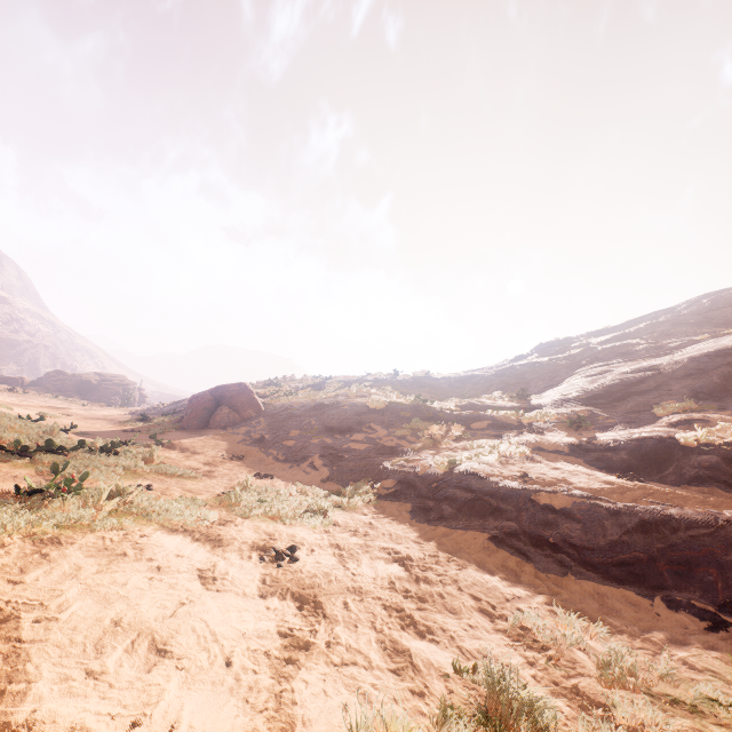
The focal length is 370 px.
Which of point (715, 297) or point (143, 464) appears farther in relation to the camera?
point (715, 297)

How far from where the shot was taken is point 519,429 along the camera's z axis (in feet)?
39.7

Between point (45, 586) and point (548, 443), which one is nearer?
point (45, 586)

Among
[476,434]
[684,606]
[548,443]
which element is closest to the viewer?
[684,606]

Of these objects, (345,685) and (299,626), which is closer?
(345,685)

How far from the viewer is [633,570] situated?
484cm

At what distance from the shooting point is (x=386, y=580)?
432 cm

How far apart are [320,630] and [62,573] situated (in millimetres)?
2276

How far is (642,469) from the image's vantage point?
26.0ft

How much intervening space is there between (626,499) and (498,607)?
344cm

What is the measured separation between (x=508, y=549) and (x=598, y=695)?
2836mm

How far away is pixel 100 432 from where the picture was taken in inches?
573

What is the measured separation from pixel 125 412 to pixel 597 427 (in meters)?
34.2

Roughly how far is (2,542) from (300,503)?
15.4 feet

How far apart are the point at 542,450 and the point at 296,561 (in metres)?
7.49

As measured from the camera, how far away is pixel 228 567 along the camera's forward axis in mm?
3947

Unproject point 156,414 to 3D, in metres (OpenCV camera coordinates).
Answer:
(-13.10, 3.03, 22.84)

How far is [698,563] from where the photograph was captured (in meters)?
4.65

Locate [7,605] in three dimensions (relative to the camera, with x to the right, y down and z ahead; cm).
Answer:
(-249, 166, 254)

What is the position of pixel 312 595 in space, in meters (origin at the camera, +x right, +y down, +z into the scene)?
(-0.53, 2.29, 3.65)

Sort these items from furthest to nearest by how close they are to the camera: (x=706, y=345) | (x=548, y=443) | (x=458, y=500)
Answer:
(x=706, y=345), (x=548, y=443), (x=458, y=500)

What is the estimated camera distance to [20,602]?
2.60 m

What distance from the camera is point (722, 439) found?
7.19m
